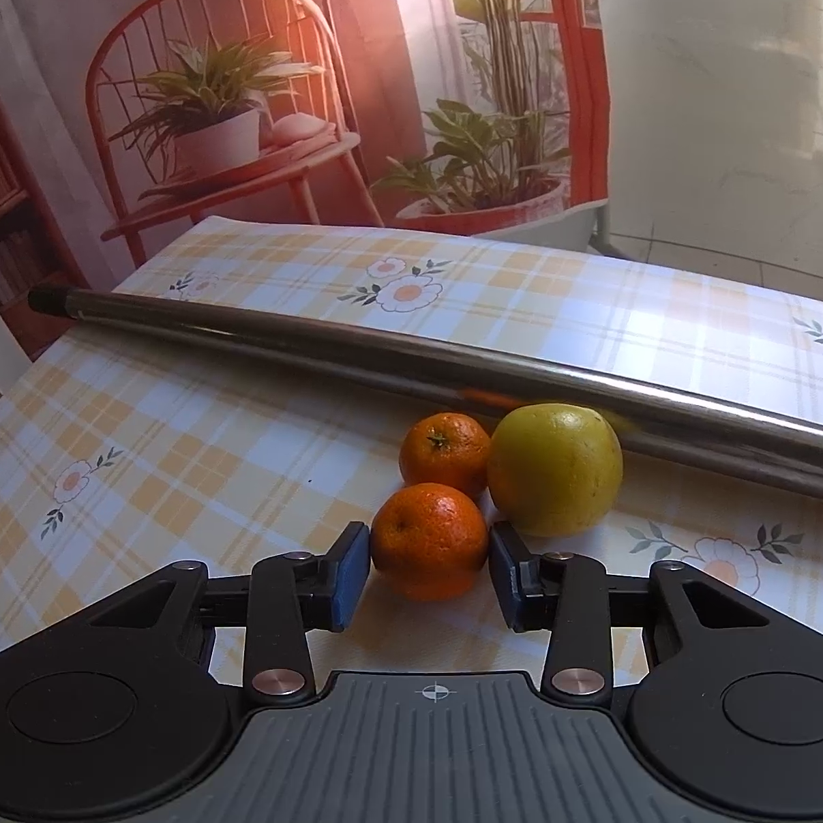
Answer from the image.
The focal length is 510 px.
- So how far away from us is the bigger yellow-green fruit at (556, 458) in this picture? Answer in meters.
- ~0.150 meters
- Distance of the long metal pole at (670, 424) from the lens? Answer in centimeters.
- ~17.2 centimeters
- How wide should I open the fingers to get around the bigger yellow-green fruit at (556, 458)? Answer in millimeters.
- ~44 millimeters
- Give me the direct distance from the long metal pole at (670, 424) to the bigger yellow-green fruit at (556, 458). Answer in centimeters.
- ~5.5 centimeters
